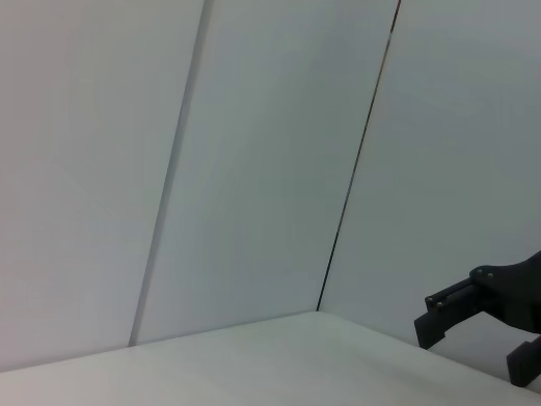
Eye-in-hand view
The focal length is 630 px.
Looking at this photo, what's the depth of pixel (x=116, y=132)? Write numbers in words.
fifty-four centimetres
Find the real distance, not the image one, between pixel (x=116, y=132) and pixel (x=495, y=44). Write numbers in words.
fifty-six centimetres
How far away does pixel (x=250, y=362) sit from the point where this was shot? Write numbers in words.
sixty-six centimetres
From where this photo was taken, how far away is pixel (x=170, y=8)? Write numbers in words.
fifty-five centimetres
